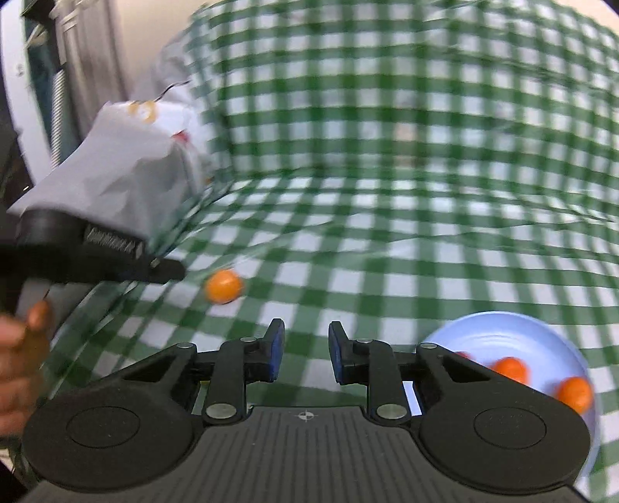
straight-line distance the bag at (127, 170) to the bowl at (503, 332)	0.501 m
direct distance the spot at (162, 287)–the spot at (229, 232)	0.128 m
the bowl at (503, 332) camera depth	0.224 m
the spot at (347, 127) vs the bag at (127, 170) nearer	the bag at (127, 170)
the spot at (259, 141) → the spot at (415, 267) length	0.373 m
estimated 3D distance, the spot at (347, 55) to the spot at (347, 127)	0.133 m
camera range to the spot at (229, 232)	0.412 m
